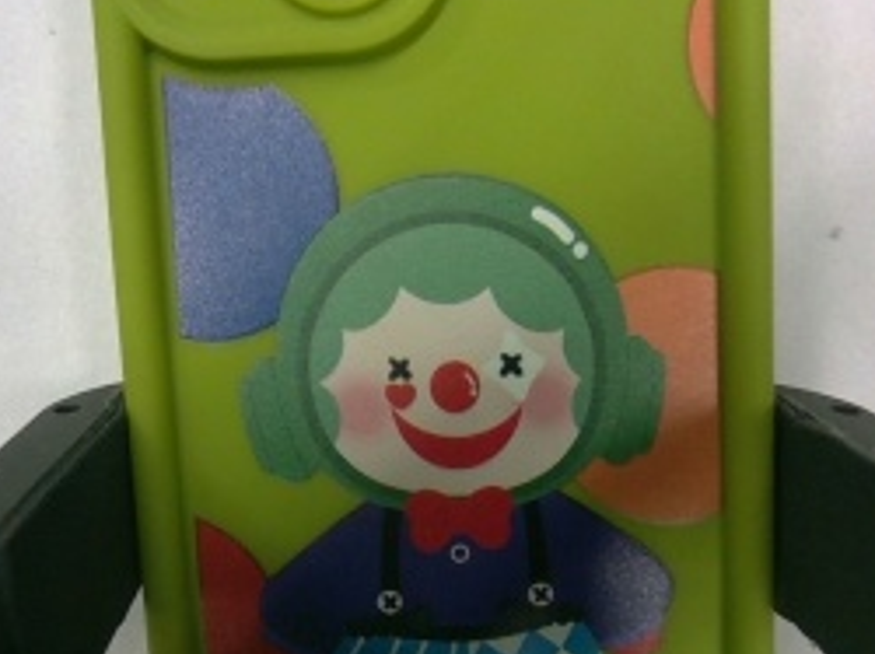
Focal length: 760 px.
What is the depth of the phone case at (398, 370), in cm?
8.1
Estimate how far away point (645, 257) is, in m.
0.079
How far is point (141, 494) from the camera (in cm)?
8.3
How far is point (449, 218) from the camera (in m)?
0.079
